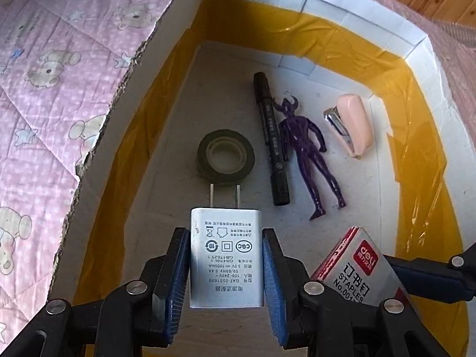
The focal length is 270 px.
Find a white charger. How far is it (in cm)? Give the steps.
Position in the image: (226, 236)
Edge pixels: (191, 246), (261, 246)
Apparent span = 261 - 191 = 70 px
Real span ≈ 2.9 cm
Depth = focal length · real span / apparent span = 270 · 2.9 / 70 = 11.2 cm
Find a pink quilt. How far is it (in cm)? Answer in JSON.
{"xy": [4, 117], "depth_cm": 21.3}
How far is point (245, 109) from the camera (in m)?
0.257
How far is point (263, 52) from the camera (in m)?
0.273
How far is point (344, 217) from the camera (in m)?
0.229
